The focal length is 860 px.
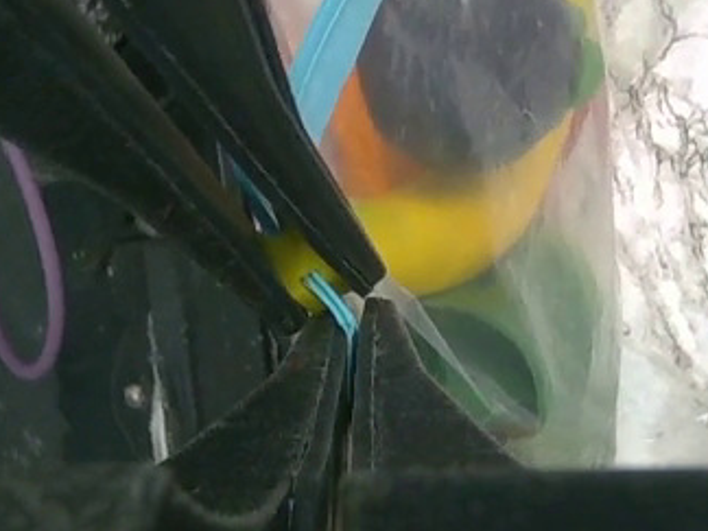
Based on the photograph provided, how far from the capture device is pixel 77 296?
0.49 meters

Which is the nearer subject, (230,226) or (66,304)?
(230,226)

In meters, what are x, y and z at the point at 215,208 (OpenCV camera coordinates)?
(-0.019, -0.008, 0.117)

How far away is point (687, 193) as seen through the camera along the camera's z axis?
0.40 m

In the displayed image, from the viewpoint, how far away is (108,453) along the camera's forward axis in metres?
0.47

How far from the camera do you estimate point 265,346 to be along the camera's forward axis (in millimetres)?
461

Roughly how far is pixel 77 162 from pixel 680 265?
0.35m

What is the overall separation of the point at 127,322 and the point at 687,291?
11.54 inches

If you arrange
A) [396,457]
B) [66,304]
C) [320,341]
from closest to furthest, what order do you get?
1. [396,457]
2. [320,341]
3. [66,304]

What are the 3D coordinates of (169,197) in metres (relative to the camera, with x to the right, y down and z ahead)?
(-0.024, -0.009, 0.113)

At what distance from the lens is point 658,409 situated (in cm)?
39.1

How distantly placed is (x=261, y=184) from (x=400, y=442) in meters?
0.05

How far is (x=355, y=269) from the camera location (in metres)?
0.13

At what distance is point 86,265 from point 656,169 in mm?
315

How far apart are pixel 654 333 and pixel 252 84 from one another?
33.2cm

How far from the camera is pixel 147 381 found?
0.47 m

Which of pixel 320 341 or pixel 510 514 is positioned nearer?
pixel 510 514

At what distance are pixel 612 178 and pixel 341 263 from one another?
31.2 cm

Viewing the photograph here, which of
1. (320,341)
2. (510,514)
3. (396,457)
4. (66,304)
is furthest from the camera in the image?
(66,304)

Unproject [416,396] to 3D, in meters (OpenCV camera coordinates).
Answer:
(0.007, 0.015, 0.098)

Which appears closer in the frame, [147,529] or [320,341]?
[147,529]

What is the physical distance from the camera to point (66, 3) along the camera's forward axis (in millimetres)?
97

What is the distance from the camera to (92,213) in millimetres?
502
